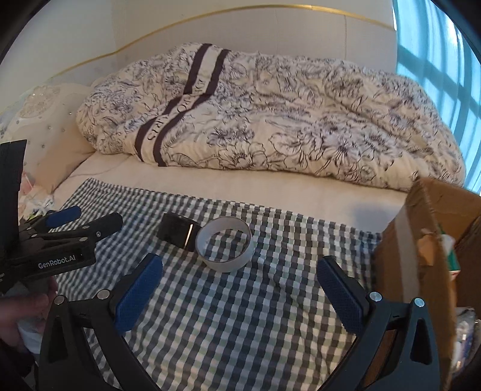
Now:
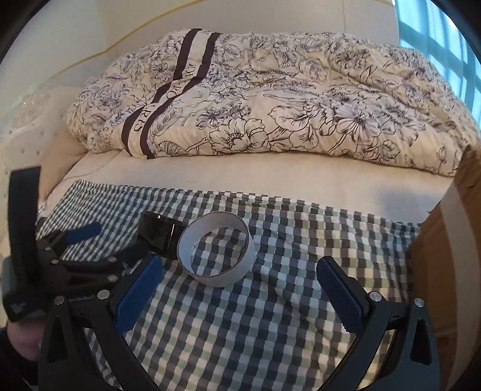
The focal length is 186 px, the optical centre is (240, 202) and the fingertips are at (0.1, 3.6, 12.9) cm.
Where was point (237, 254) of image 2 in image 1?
[240, 248]
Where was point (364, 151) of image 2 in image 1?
[344, 174]
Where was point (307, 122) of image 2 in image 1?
[299, 149]
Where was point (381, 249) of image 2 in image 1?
[349, 250]
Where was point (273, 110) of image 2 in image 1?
[273, 136]
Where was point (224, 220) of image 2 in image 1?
[231, 223]
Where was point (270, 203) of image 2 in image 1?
[266, 212]
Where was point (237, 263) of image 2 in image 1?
[240, 254]
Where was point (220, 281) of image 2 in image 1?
[227, 267]
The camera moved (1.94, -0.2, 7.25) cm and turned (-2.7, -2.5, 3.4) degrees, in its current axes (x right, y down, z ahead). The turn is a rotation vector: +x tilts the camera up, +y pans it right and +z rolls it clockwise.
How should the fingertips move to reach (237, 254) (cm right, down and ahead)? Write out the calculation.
Match in image 1: (240, 248)
Lens distortion: small
Without the rotation = (240, 248) rotated by (2.7, 2.5, -3.4) degrees = (251, 239)
Disparity in y = 239 - 254 = -15 px
Pixels from centre = 239 - 202 = 37 px
Depth = (focal length * move down - pixels from centre * move ahead) / disparity = (186 * (-0.2) - 37 * 7.25) / (-15) = (-37.2 - 268.25) / (-15) = -305.45 / (-15) = 20.4 cm
Right of the camera = (x - centre x) * depth / focal length = (237 - 240) * 20.4 / 186 = -0.3 cm
Down from the camera = (y - centre y) * depth / focal length = (254 - 202) * 20.4 / 186 = 5.7 cm
Offset = (right, down, depth) - fingertips = (-0.3, 5.7, 20.4) - (0.1, 3.6, 12.9) = (-0.4, 2.1, 7.5) cm
Between the fingers? no
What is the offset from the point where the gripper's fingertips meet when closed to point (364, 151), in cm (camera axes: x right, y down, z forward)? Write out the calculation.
Match in image 1: (344, 174)
Lens distortion: too large to triangulate
Depth by eye ~ 25.2 cm
Right of the camera ~ 20.7 cm
Down from the camera ~ -8.4 cm
Offset = (right, down, depth) - fingertips = (20.7, -8.4, 25.2) - (0.1, 3.6, 12.9) = (20.6, -12.0, 12.3) cm
Between the fingers? no
